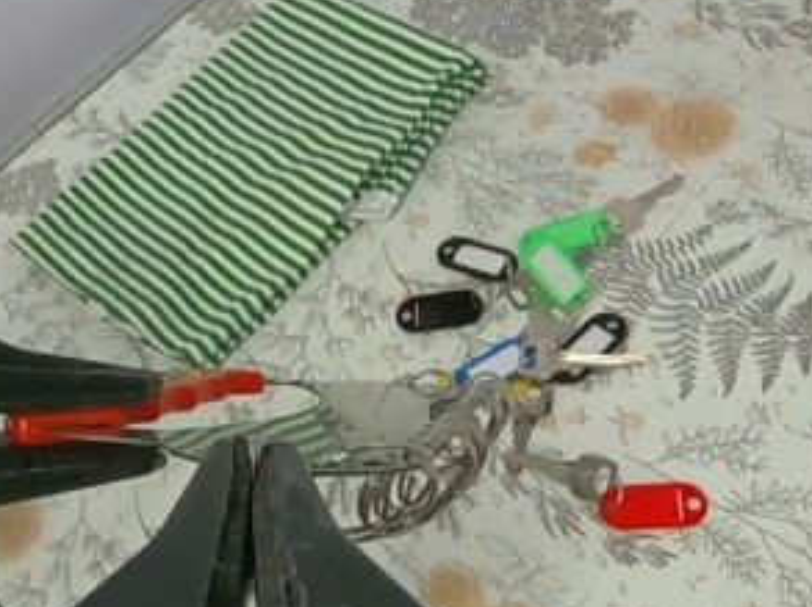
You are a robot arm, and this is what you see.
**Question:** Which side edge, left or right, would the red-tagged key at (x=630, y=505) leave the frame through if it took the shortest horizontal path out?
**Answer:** right

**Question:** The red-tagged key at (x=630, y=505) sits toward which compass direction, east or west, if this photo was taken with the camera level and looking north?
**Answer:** east

